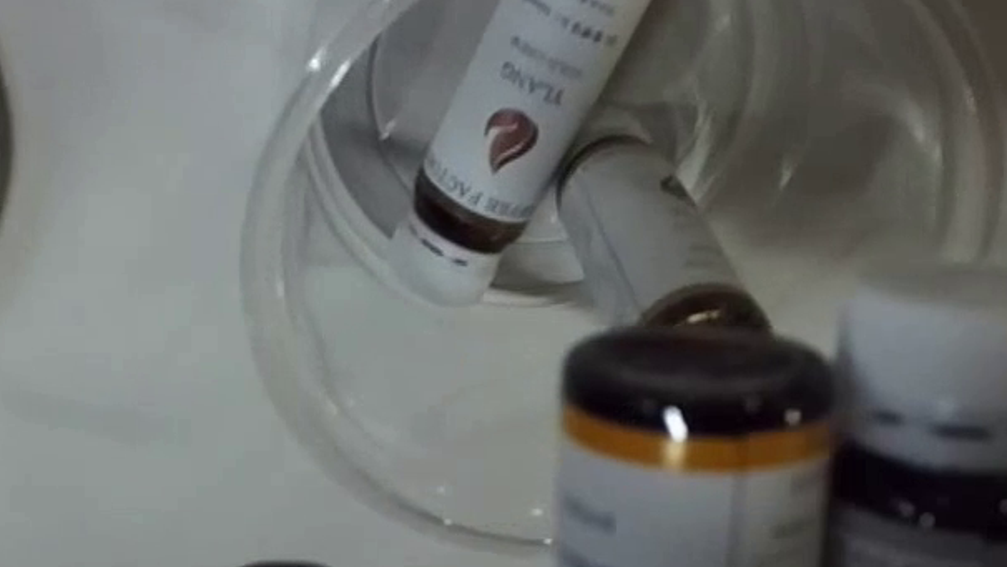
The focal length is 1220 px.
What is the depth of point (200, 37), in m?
0.23
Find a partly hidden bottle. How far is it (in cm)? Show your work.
Location: (645, 228)
Opposite edges: (590, 293), (706, 222)
Apparent size = √((706 − 590)² + (293 − 222)²) = 136 px
Actual size ≈ 2.3 cm
Depth = focal length × actual size ÷ apparent size = 1220 × 2.3 ÷ 136 = 20.6 cm
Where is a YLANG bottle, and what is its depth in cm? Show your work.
Location: (537, 77)
Opposite edges: (464, 75), (575, 134)
Apparent size = √((575 − 464)² + (134 − 75)²) = 126 px
Actual size ≈ 2.3 cm
Depth = focal length × actual size ÷ apparent size = 1220 × 2.3 ÷ 126 = 22.3 cm
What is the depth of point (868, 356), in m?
0.11
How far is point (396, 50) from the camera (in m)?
0.23
